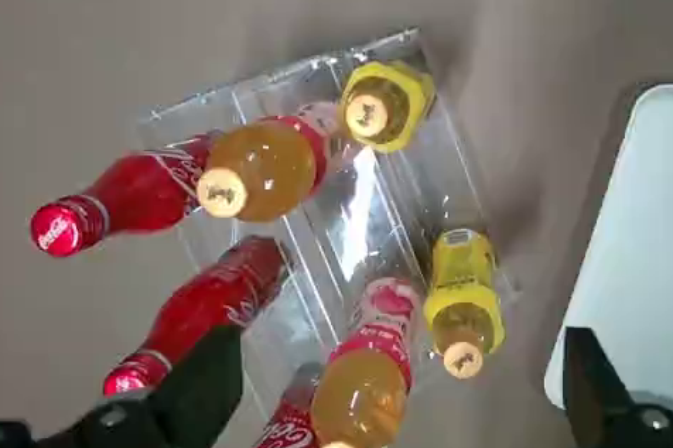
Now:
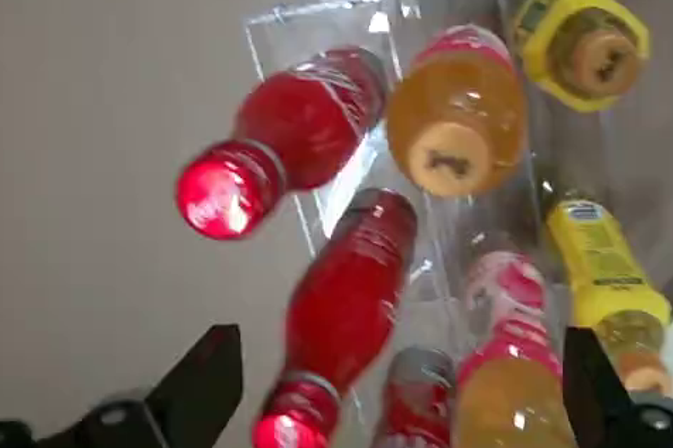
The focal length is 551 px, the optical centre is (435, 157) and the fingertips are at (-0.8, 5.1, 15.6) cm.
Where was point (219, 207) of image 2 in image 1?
[55, 235]
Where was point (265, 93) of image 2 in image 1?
[112, 168]
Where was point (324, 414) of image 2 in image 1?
[155, 374]
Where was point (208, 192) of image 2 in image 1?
[49, 226]
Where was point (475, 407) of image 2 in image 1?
[325, 390]
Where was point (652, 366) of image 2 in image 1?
[467, 341]
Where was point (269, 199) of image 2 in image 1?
[91, 231]
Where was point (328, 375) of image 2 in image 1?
[165, 351]
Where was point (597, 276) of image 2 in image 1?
[442, 282]
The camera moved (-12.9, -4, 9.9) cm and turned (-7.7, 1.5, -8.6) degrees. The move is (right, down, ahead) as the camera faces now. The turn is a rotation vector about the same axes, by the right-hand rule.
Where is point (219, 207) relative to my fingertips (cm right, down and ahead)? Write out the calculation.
Same point in image 1: (55, 235)
Lens distortion: small
With the camera's turn undone = (55, 235) rotated by (7.7, -1.5, 8.6) degrees = (33, 102)
Shift in x = 33 - 219 = -186 px
Pixels from centre = 33 - 435 = -402 px
Depth = (focal length * move right - pixels from centre * move ahead) / shift = (551 * (-12.9) - (-402) * 9.9) / (-186) = (-7107.9 - (-3979.8)) / (-186) = -3128.1 / (-186) = 16.8 cm
Right of the camera = (x - centre x) * depth / focal length = (219 - 435) * 16.8 / 551 = -6.6 cm
Down from the camera = (y - centre y) * depth / focal length = (207 - 157) * 16.8 / 551 = 1.5 cm
From the fingertips = (right, down, depth) - fingertips = (-6.6, 1.5, 16.8) - (-0.8, 5.1, 15.6) = (-5.8, -3.6, 1.2) cm
If I closed now, would that point be between the fingertips? no
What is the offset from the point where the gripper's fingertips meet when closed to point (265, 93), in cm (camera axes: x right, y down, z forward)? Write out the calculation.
Same point in image 1: (112, 168)
Lens distortion: small
With the camera's turn undone = (112, 168) rotated by (7.7, -1.5, 8.6) degrees = (96, 42)
Shift in x = 96 - 265 = -169 px
Pixels from centre = 96 - 435 = -339 px
Depth = (focal length * move right - pixels from centre * move ahead) / shift = (551 * (-12.9) - (-339) * 9.9) / (-169) = (-7107.9 - (-3356.1)) / (-169) = -3751.8 / (-169) = 22.2 cm
Right of the camera = (x - centre x) * depth / focal length = (265 - 435) * 22.2 / 551 = -6.8 cm
Down from the camera = (y - centre y) * depth / focal length = (93 - 157) * 22.2 / 551 = -2.6 cm
From the fingertips = (right, down, depth) - fingertips = (-6.8, -2.6, 22.2) - (-0.8, 5.1, 15.6) = (-6.0, -7.7, 6.6) cm
If I closed now, would that point be between the fingertips? no
